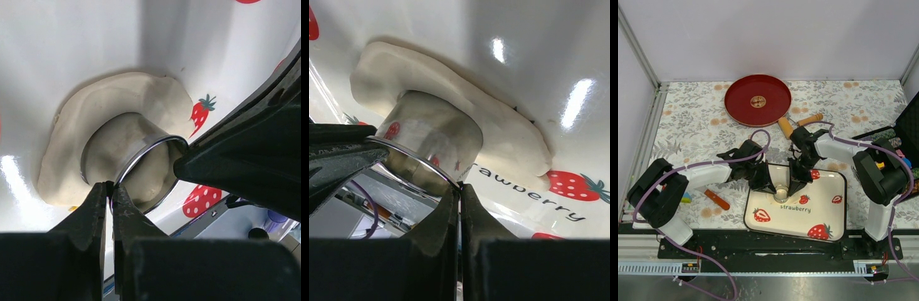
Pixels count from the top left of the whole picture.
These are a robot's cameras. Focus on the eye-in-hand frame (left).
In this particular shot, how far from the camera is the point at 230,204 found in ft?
1.452

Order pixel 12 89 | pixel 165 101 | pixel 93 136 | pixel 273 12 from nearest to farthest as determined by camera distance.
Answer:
pixel 12 89 → pixel 93 136 → pixel 165 101 → pixel 273 12

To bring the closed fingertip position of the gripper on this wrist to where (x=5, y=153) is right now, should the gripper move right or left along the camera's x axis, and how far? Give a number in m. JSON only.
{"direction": "left", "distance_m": 0.044}

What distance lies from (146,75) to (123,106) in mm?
21

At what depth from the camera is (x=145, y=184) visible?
0.181 m

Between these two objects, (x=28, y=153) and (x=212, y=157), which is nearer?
(x=28, y=153)

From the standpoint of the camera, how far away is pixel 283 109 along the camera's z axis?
0.114m

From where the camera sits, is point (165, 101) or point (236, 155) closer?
point (236, 155)

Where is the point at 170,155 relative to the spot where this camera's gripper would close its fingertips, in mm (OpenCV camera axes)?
(35, -17, 24)

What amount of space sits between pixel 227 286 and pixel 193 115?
0.194 meters

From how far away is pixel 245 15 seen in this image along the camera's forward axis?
19.3cm

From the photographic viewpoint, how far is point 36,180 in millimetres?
138

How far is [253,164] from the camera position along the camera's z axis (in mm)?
141

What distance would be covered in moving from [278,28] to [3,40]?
22.0 cm

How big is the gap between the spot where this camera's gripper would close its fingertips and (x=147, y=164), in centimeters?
4.2

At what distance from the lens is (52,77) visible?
4.48 inches

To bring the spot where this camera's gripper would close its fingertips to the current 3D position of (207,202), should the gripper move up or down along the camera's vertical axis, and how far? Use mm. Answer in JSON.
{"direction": "down", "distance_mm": 47}

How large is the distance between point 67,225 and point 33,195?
0.239ft

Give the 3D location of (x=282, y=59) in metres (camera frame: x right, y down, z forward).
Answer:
(0.124, -0.087, 0.277)

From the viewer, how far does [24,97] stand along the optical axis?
0.109m

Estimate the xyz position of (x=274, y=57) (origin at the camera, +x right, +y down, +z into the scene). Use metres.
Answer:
(0.112, -0.085, 0.263)

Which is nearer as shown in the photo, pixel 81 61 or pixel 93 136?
pixel 81 61

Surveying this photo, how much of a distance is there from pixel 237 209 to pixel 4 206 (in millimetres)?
436

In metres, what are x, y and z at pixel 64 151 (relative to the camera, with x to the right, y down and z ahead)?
(-0.045, 0.000, 0.136)

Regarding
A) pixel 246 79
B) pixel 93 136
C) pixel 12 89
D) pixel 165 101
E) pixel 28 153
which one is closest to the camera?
pixel 12 89

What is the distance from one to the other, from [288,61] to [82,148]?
10.9 cm

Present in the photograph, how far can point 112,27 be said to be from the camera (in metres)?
0.123
